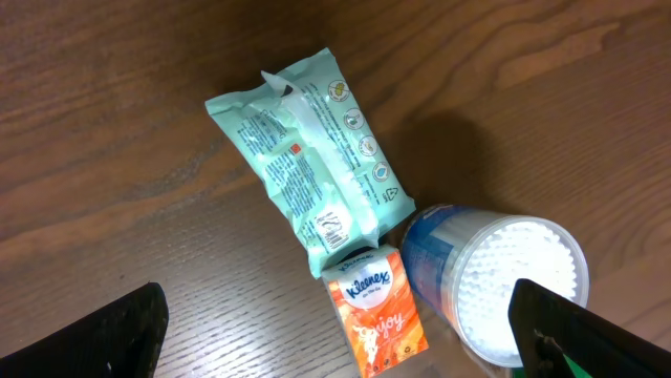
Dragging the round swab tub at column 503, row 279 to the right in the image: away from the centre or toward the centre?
Away from the centre.
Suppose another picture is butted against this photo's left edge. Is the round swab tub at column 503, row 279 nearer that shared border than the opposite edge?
No.
